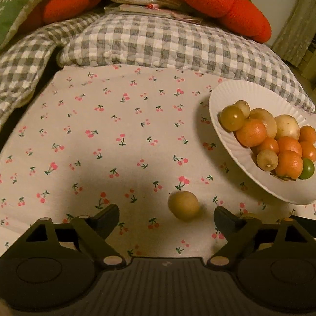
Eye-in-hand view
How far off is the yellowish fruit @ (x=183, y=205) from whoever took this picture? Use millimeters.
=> Roughly 164 mm from the viewpoint.
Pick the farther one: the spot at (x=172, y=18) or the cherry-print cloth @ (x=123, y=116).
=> The spot at (x=172, y=18) sits farther back.
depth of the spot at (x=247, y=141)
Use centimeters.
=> I'd estimate 19.4 cm.
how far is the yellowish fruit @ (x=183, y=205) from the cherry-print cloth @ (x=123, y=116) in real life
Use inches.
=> 5.7 in or so.
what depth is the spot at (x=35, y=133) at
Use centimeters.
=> 21.1 cm or so.
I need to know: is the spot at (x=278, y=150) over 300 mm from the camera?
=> Nope.
